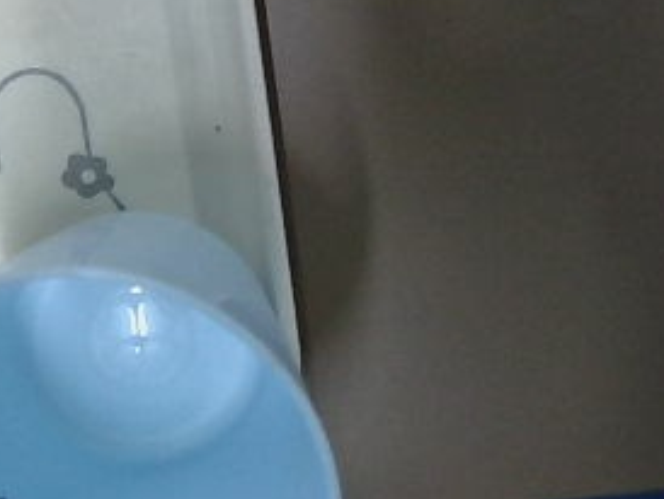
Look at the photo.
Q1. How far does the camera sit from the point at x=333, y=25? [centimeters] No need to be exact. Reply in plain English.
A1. That's 23 cm.

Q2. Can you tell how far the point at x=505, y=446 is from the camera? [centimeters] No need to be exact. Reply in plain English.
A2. 26 cm or so.

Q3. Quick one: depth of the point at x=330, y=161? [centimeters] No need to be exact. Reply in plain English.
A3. I'd estimate 24 cm.

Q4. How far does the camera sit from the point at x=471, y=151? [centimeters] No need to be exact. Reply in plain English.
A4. 24 cm from the camera.

